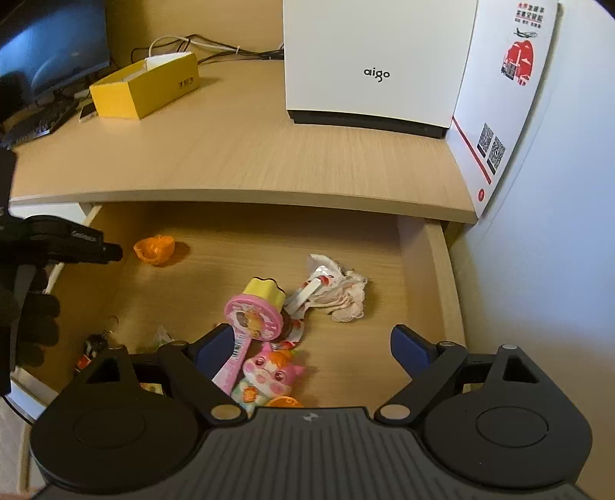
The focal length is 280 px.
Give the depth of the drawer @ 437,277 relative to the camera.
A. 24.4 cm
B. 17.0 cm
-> A
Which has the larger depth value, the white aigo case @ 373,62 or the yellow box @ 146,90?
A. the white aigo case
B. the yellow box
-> B
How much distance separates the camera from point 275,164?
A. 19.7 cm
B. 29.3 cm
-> B
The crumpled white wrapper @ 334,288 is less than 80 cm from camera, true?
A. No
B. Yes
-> B
